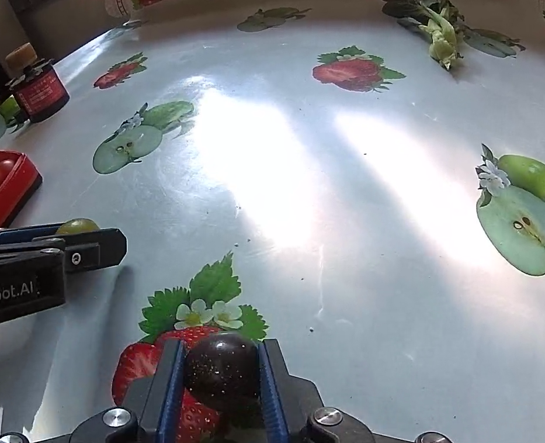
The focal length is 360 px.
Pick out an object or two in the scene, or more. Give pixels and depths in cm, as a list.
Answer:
- dark purple grape (222,370): 10.4 cm

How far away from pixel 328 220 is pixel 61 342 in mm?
148

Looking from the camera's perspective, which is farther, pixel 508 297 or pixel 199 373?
pixel 508 297

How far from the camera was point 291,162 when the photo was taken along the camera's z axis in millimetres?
208

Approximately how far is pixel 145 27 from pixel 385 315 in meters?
0.556

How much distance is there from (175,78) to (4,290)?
289mm

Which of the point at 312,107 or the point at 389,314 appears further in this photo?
the point at 312,107

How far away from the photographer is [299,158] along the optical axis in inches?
8.26

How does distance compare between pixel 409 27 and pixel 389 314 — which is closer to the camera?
pixel 389 314

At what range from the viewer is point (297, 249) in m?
0.167

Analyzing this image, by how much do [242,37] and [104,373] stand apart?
366mm

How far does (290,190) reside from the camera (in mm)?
194

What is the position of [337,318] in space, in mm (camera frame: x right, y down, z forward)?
(27, 39, 142)

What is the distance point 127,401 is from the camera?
0.258ft

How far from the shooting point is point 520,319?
12.6 centimetres

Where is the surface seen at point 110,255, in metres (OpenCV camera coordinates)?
(-0.081, 0.016, 0.167)

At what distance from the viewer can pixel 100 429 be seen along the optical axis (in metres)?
0.064

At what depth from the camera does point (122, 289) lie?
0.545 ft
